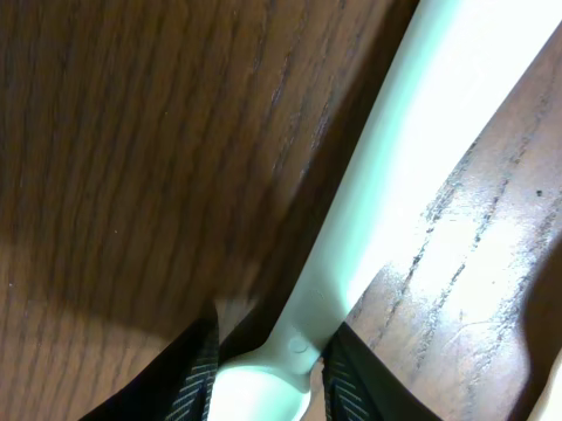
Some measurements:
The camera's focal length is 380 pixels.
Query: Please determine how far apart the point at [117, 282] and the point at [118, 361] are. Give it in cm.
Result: 2.5cm
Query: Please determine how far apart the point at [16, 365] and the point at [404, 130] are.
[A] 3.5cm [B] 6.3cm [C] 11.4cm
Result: C
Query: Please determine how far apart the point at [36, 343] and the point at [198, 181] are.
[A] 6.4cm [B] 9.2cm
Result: A
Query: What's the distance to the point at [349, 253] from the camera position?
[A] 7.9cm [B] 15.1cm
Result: A
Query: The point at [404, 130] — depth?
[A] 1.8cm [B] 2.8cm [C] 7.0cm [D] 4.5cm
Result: C
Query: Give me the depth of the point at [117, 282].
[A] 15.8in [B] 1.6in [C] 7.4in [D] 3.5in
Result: D
